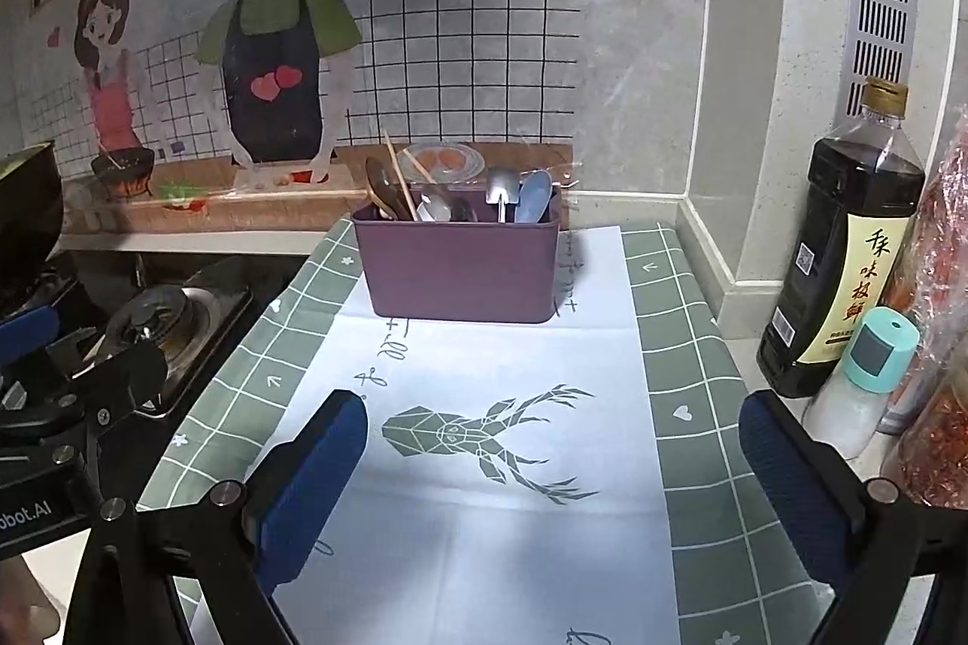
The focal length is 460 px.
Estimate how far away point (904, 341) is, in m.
0.241
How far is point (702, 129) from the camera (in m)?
0.506
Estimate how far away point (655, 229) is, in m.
0.561
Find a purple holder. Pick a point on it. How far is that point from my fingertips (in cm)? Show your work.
Where the fingertips would meet: pixel (557, 388), depth ≈ 12.9 cm
Purple holder: pixel (427, 271), depth ≈ 40.9 cm
Forward = object depth - fingertip depth = 40.9 - 12.9 = 28.0 cm
Right of the fingertips ≈ -11.5 cm
Down from the fingertips ≈ -2.8 cm
Distance = √(forward² + right² + down²) = √(28.0² + (-11.5)² + (-2.8)²) = 30.4 cm
